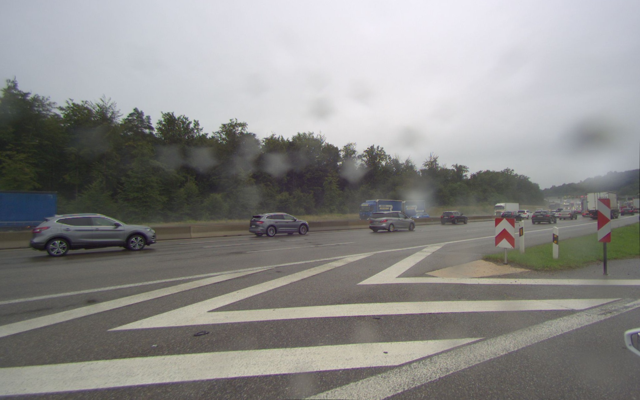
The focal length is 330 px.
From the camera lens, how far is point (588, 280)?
6824 mm

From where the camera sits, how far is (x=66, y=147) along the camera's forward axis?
69.0m

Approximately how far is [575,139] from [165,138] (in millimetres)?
82314

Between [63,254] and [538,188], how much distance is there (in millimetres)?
16034

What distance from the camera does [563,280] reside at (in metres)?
6.75

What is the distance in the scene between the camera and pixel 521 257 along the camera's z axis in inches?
332

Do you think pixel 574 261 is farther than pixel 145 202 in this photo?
No

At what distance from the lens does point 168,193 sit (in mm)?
68951

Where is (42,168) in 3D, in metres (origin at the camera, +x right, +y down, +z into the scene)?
(-66.87, -7.76, 78.28)

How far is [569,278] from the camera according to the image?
6.77m

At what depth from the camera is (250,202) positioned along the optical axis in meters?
75.1

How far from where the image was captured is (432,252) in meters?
10.0

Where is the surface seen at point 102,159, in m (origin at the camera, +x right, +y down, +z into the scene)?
(-48.36, -9.00, 72.25)

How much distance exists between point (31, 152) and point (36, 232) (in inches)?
2908

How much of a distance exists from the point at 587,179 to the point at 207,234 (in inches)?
838

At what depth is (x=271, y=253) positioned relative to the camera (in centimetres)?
1086

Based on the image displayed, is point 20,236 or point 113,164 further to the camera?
point 113,164

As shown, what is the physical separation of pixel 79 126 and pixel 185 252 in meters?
81.6

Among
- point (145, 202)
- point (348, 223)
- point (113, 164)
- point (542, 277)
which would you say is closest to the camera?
point (542, 277)

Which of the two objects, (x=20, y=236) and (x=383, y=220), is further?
(x=383, y=220)

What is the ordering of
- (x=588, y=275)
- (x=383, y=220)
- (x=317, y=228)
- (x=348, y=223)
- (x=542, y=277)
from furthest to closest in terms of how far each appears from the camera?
(x=348, y=223), (x=317, y=228), (x=383, y=220), (x=588, y=275), (x=542, y=277)

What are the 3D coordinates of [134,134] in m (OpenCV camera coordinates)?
(-45.23, -15.66, 79.02)

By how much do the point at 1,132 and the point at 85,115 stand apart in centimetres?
1450
